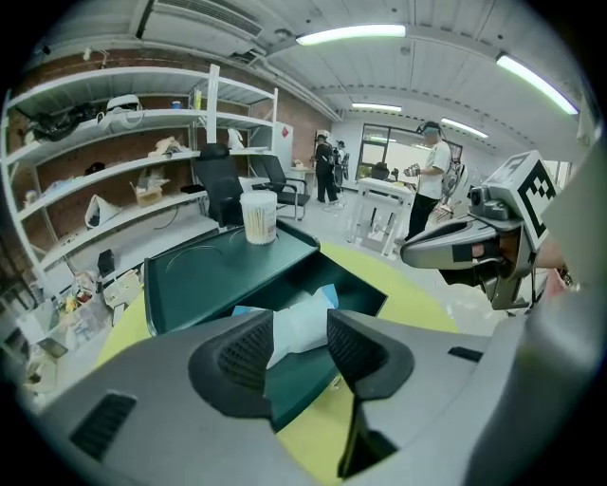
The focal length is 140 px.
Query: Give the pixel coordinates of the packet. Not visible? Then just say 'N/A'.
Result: (302, 324)
